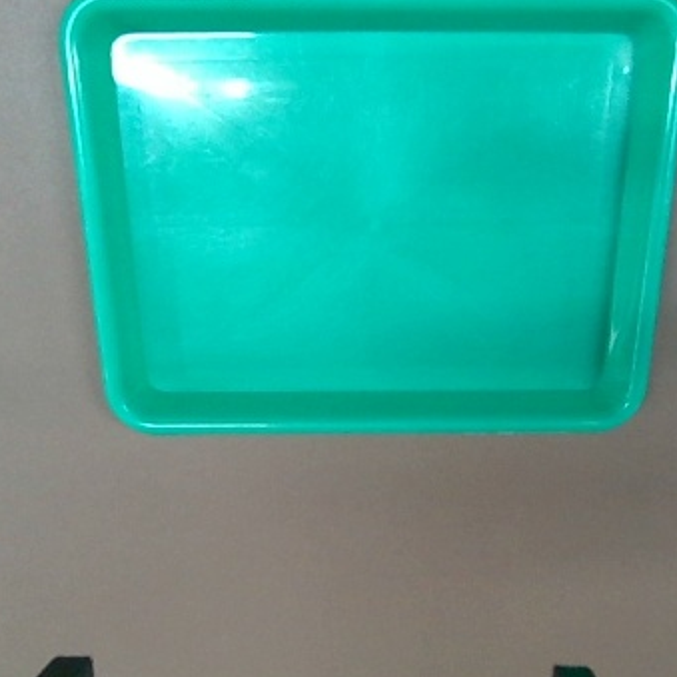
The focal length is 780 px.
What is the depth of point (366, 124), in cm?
44.6
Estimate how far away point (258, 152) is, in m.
0.451
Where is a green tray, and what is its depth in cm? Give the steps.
Location: (376, 208)
Endpoints: (82, 208), (670, 208)
Span in pixels = 670 - 82 = 588 px
True span ~ 33.6 cm
Distance = focal length * true span / span in pixels = 780 * 33.6 / 588 = 44.6 cm
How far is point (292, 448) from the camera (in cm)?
52.2
